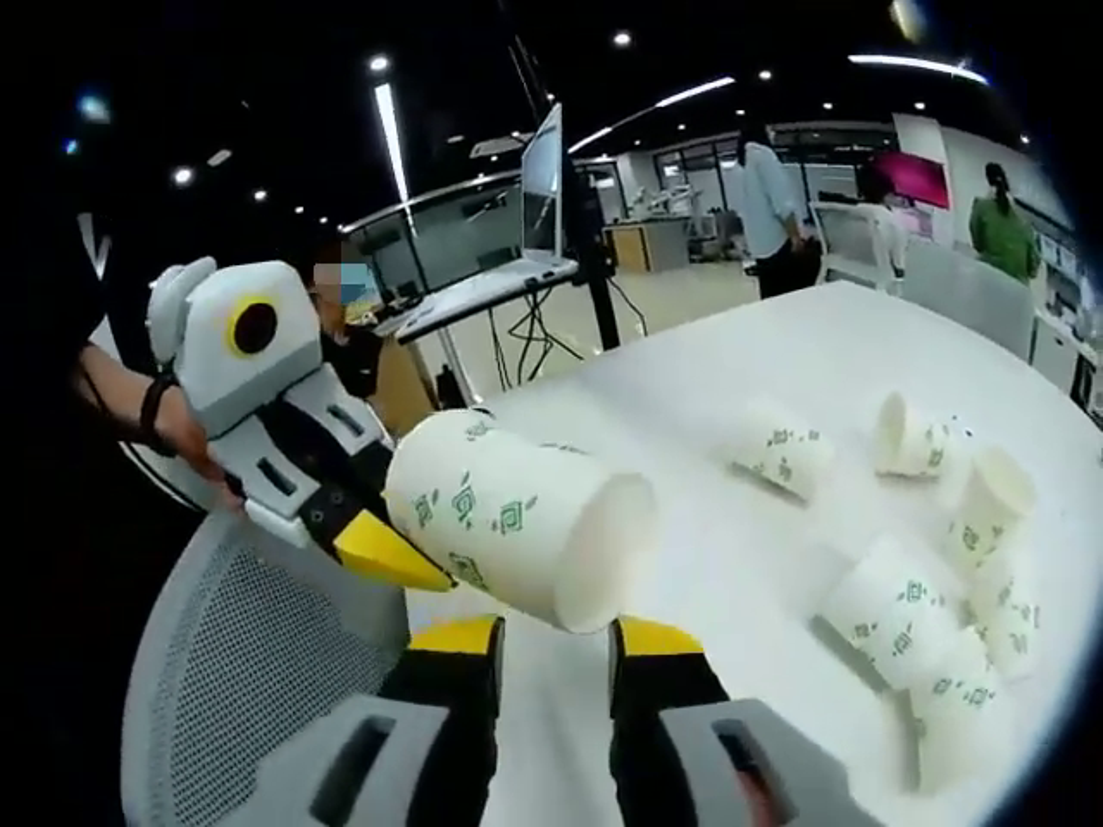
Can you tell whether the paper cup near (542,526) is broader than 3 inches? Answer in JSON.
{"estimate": false}

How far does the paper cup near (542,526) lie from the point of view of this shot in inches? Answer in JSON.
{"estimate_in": 3.6}

